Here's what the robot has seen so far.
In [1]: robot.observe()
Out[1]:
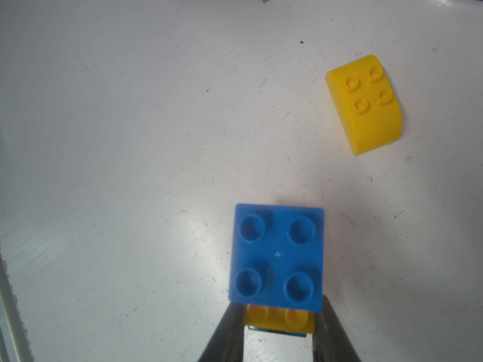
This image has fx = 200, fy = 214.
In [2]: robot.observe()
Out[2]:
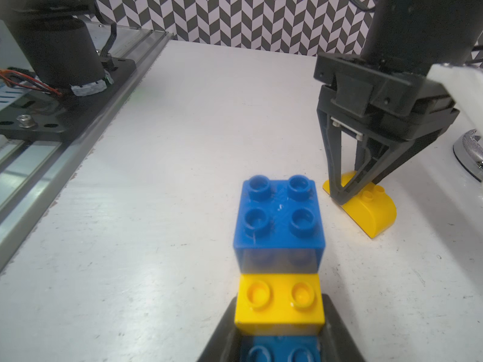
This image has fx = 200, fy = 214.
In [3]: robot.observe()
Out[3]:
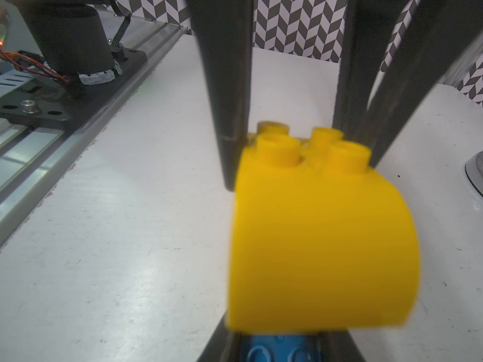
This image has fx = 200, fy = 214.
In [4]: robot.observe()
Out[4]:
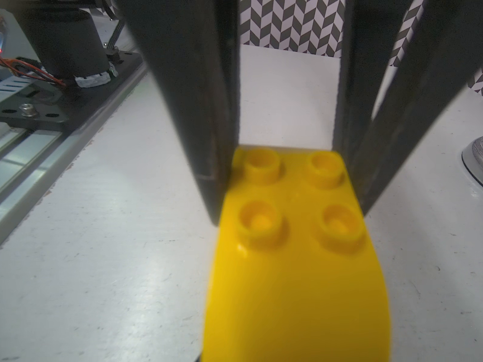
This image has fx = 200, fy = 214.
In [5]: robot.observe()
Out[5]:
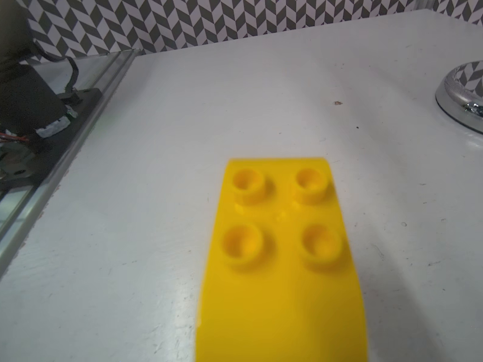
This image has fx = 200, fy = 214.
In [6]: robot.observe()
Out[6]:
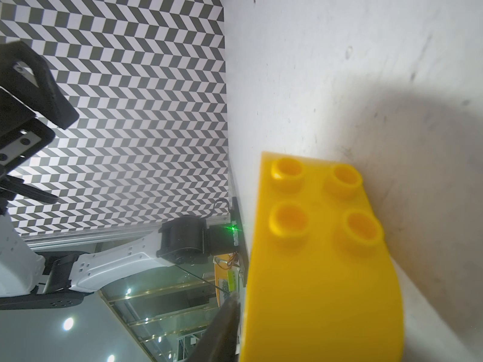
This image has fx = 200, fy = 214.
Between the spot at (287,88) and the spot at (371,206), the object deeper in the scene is the spot at (287,88).
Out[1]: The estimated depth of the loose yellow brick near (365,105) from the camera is 12.2 cm.
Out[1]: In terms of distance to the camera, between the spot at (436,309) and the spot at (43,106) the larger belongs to the spot at (43,106).
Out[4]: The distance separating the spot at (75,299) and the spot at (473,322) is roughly 24.5 cm.
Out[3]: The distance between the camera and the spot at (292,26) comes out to 45.2 cm.
